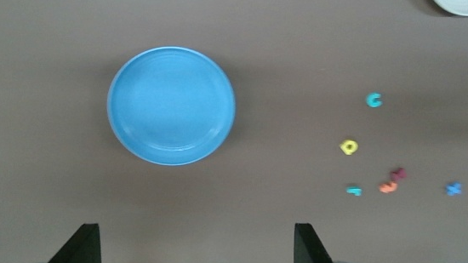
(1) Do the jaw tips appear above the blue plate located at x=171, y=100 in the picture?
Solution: no
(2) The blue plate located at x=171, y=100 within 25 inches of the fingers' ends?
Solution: yes
